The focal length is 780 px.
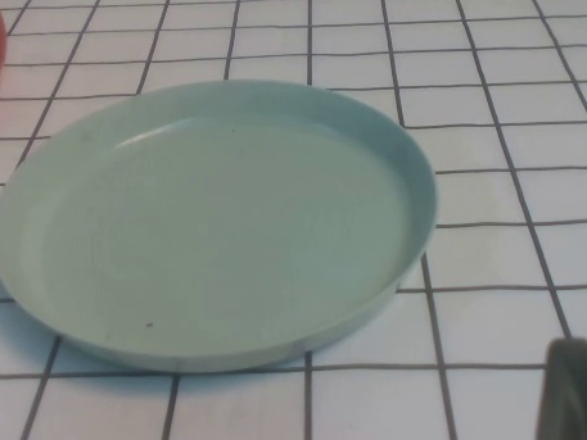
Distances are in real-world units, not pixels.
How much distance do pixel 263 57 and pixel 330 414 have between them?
28.6cm

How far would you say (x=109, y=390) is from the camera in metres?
0.287

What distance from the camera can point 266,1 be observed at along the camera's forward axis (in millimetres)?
566

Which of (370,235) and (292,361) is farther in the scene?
(370,235)

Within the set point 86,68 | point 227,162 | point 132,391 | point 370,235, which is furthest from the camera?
point 86,68

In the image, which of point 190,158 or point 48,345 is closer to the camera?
point 48,345

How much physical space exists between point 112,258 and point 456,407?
0.522ft

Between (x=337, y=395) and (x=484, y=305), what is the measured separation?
0.243ft

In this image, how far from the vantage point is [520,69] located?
46.1 centimetres

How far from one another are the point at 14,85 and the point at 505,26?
0.311 metres

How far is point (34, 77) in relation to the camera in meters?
0.495

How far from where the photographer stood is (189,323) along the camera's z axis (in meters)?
0.306

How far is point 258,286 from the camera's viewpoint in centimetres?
31.9

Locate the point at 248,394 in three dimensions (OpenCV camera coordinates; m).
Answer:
(-0.016, 0.063, 0.280)

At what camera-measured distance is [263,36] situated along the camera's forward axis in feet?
1.706

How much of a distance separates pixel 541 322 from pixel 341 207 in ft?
0.339

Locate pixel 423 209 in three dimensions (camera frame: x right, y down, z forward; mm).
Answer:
(56, -4, 338)

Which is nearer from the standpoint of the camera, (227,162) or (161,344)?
(161,344)

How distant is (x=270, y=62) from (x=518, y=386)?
0.928ft

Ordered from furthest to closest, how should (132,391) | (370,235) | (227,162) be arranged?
(227,162) > (370,235) > (132,391)

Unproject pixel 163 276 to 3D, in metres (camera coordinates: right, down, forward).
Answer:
(-0.054, 0.024, 0.327)

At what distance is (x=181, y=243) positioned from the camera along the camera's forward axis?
1.127ft

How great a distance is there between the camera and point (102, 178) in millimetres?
382
